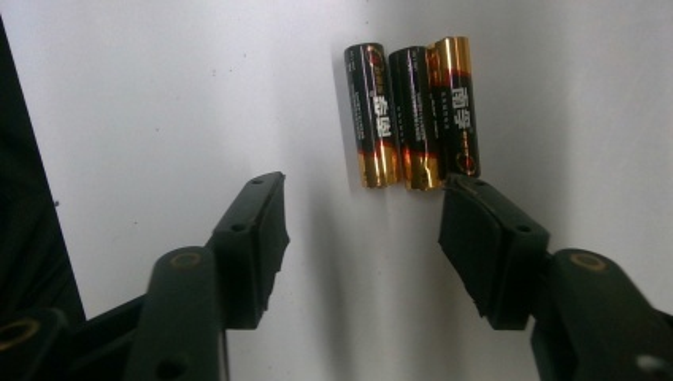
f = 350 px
the point at x=240, y=361 depth from viewpoint	14.3 centimeters.
the point at x=283, y=46 farther than the point at x=584, y=299 by	6.9 centimeters.
the point at x=259, y=262 / the white table @ x=197, y=96 distance	8.2 centimeters.
shallower of the point at x=662, y=143 and the point at x=259, y=262	The point at x=259, y=262.
sensor-to-white table @ x=197, y=96 distance	12.8 centimeters.
the point at x=86, y=69 distance from lens	12.5 centimeters.
